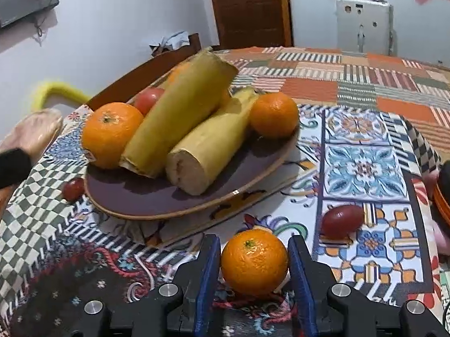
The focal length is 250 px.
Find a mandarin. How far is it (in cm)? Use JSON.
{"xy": [254, 263], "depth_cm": 10.7}
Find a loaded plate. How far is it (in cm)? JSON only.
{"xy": [161, 197], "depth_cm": 17.3}
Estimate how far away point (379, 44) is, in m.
1.29
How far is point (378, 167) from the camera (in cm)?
18.3
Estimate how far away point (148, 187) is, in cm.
18.6
